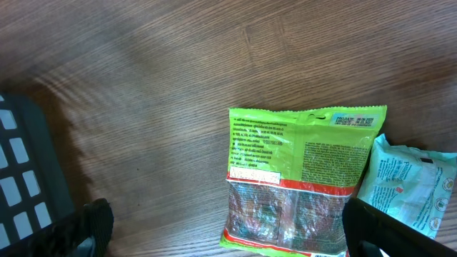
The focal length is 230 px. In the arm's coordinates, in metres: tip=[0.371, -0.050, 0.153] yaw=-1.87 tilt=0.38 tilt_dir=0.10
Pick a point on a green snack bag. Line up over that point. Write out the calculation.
Green snack bag: at (300, 150)
Spot straight below the gripper: (249, 149)
Offset right in the picture ≈ 0.049 m
Offset up in the picture ≈ 0.001 m
Picture right, in the arm's axes = (cos(yaw), sin(yaw)) = (cos(-1.87), sin(-1.87)) = (-0.295, -0.956)
Picture up, in the arm's axes = (-sin(yaw), cos(yaw)) = (0.956, -0.295)
Move = offset right · picture right + offset up · picture up = 0.049 · (-0.295, -0.956) + 0.001 · (0.956, -0.295) = (-0.013, -0.047) m
New position = tip + move = (0.371, -0.050) + (-0.013, -0.047) = (0.358, -0.097) m
Distance to move = √((-0.013)² + (-0.047)²) = 0.049 m
Already lined up (within 0.02 m)? 0.049 ≥ 0.02, so no
